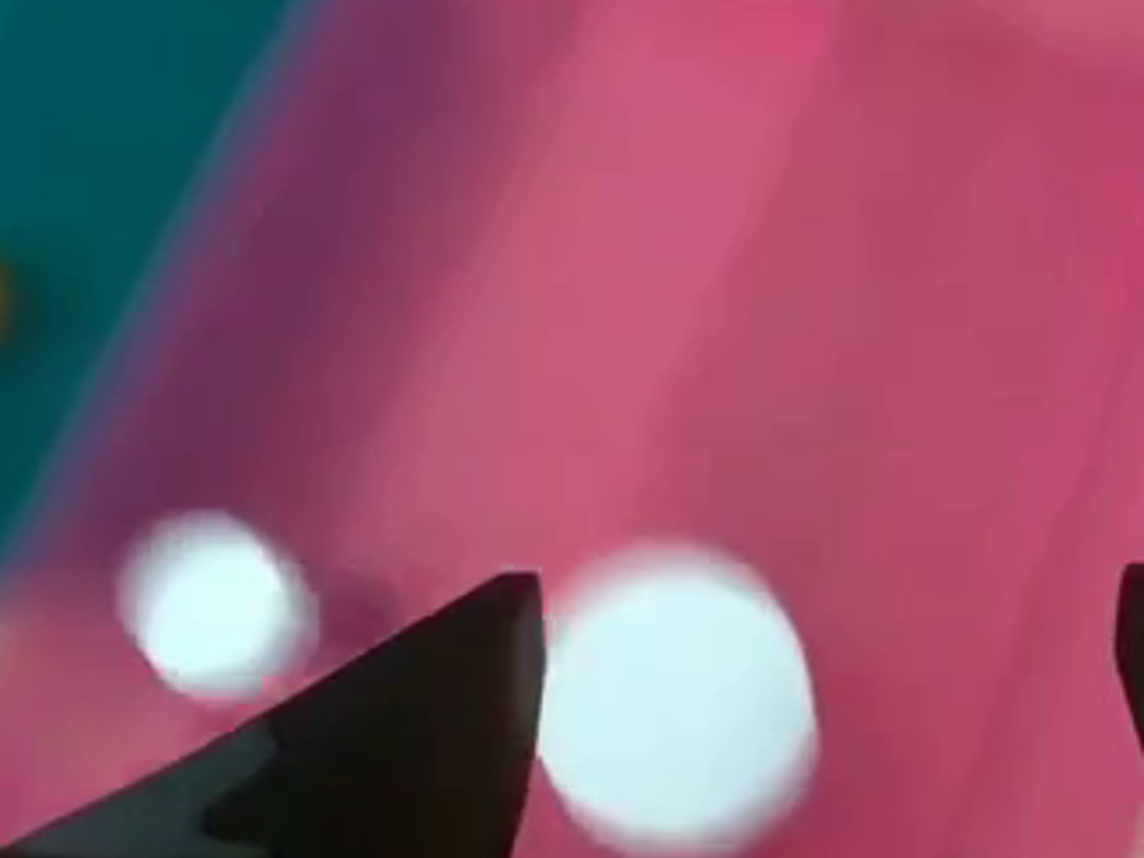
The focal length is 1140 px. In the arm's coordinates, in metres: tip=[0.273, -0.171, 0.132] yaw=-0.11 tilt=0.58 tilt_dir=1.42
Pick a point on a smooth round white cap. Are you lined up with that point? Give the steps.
Smooth round white cap: at (215, 600)
Going straight down, the gripper lands at: (773, 644)
Offset right in the picture: about -0.091 m
Offset up in the picture: about 0.008 m
Picture right, in the arm's axes = (cos(yaw), sin(yaw)) = (cos(-0.11), sin(-0.11)) = (0.994, -0.110)
Picture up, in the arm's axes = (-sin(yaw), cos(yaw)) = (0.110, 0.994)
Move = offset right * picture right + offset up * picture up = -0.091 * (0.994, -0.110) + 0.008 * (0.110, 0.994) = (-0.090, 0.018) m
Target = tip + move = (0.273, -0.171) + (-0.090, 0.018) = (0.183, -0.153) m
Distance to move = sqrt((-0.090)^2 + 0.018^2) = 0.092 m
Lined up (within 0.02 m)? 0.092 >= 0.02, so no
